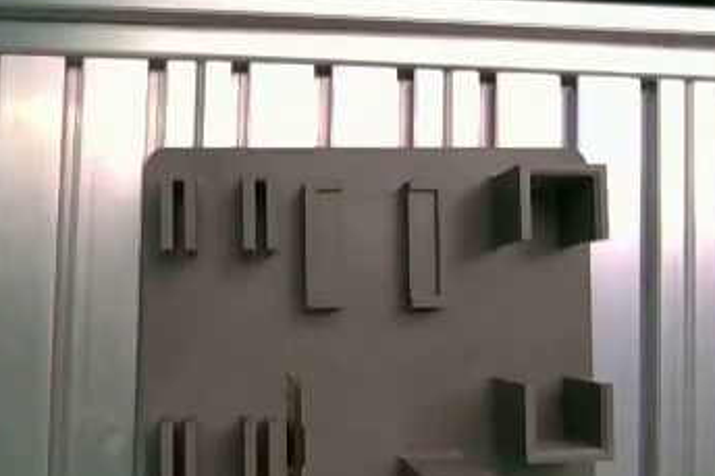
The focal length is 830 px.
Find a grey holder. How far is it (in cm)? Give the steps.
Location: (416, 281)
Edge pixels: (140, 389), (610, 389)
Size in the image = 610 − 140 = 470 px
Real size ≈ 20.4 cm
Depth = focal length × real size ÷ size in the image = 830 × 20.4 ÷ 470 = 36.0 cm
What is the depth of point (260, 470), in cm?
36.4
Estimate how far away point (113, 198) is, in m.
0.386
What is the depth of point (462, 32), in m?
0.397
